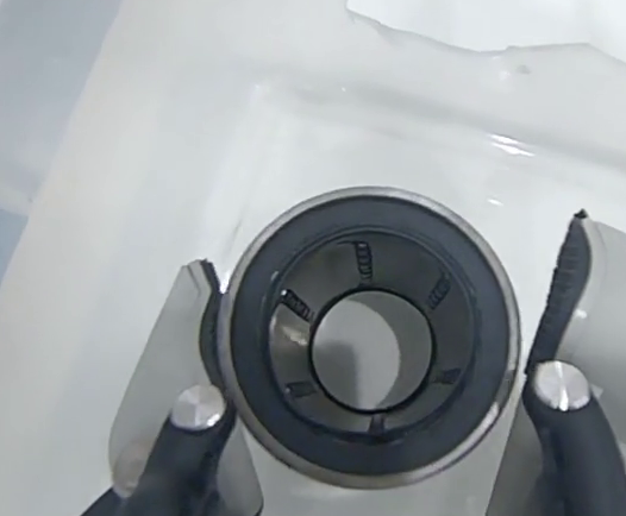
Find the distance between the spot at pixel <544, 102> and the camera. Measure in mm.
Roughly 151mm from the viewpoint.

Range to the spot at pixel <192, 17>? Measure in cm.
It's about 16cm away.

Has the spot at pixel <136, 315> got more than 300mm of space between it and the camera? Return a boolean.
false

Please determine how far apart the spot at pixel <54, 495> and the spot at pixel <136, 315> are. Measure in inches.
The distance is about 2in.

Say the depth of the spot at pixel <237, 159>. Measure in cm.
It's 18cm away.

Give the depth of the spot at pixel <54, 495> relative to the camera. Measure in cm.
Around 17cm.

